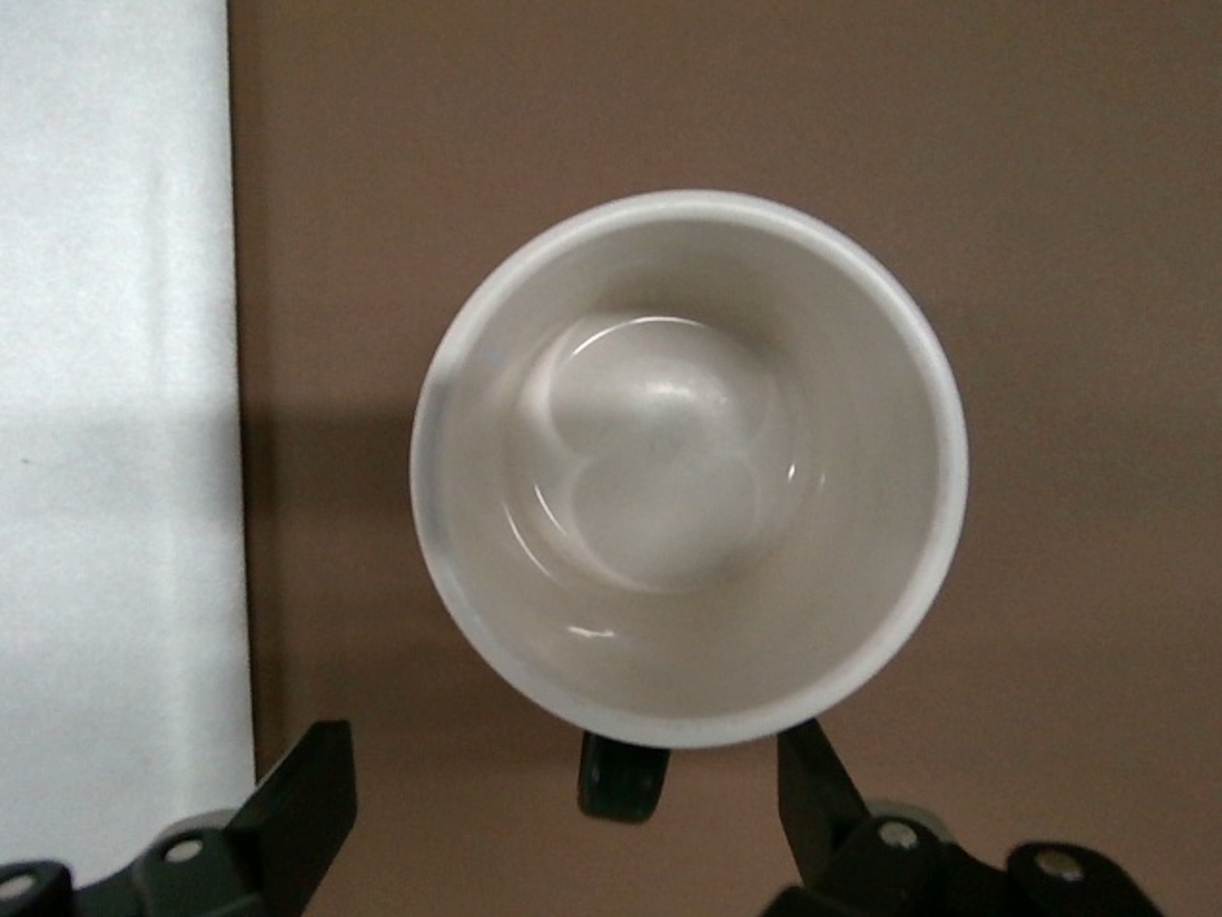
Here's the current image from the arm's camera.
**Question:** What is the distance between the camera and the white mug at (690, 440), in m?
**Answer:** It's 0.207 m away.

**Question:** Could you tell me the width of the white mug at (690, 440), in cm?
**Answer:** 10.4 cm, roughly.

